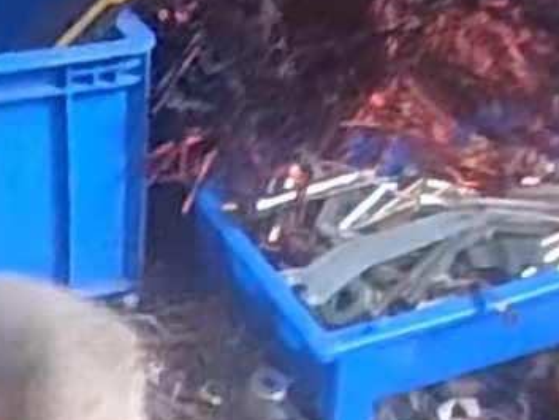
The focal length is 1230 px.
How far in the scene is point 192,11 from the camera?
2.438 feet

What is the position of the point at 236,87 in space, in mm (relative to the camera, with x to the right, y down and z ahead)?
(-26, -72, 730)

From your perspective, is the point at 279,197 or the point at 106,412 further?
the point at 279,197

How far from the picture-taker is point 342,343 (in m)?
0.641

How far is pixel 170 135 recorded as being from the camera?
0.733 metres

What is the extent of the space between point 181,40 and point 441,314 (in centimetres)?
22.5

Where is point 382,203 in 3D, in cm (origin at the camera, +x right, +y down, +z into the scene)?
(6.5, -0.4, 78.3)

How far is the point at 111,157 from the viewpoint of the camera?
0.746m

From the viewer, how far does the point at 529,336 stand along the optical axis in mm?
714

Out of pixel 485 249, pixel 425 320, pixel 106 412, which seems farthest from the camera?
pixel 485 249

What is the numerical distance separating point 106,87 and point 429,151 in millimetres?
225

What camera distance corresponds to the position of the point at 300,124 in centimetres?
79.9

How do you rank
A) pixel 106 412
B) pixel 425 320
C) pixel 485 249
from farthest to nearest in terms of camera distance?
pixel 485 249 → pixel 425 320 → pixel 106 412

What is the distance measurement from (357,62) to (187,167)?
130mm

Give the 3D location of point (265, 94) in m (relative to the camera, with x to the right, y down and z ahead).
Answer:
(-0.009, -0.069, 0.730)

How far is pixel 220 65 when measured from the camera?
2.435 feet

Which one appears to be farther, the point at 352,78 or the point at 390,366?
the point at 352,78

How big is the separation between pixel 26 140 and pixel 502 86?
0.329 meters

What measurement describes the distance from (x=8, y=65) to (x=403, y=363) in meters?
0.280

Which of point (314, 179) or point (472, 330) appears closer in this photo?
point (472, 330)

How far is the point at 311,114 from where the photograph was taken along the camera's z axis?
79.8 cm

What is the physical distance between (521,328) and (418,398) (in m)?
0.074

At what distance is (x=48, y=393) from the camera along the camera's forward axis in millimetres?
252
